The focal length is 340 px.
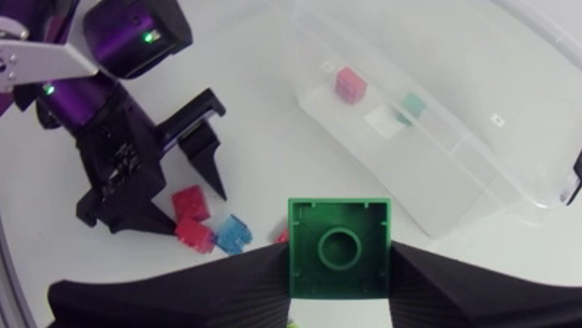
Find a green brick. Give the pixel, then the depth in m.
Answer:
(338, 250), 0.099 m

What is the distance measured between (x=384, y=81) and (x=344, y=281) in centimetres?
12.8

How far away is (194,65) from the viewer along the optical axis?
1.421 feet

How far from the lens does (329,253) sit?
99 millimetres

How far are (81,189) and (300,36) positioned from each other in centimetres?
31.6

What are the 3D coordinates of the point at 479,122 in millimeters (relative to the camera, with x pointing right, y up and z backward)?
(222, 49, -349)

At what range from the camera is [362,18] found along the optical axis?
0.38 metres

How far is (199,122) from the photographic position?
27.0 centimetres

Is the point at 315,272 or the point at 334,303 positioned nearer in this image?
the point at 315,272

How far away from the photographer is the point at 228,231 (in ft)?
0.97

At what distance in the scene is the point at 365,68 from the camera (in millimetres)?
193

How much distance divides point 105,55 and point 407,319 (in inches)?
8.58

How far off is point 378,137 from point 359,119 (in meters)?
0.02

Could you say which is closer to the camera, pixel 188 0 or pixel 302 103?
pixel 302 103

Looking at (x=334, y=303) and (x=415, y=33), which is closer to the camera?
(x=334, y=303)

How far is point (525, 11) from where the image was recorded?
0.22 meters

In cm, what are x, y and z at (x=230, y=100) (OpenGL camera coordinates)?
(-7.6, 7.6, -40.0)

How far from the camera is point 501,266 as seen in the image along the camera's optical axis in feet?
0.94
